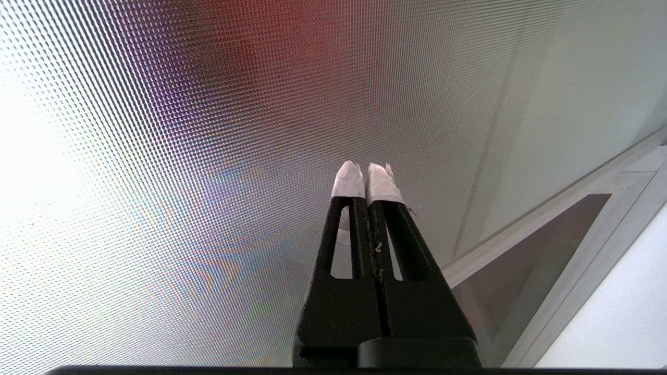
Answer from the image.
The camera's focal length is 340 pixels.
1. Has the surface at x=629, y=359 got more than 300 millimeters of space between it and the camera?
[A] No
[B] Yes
B
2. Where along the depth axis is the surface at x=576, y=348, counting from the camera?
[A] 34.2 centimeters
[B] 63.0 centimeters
B
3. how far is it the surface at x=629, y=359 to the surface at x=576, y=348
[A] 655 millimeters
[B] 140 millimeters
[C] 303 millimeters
B
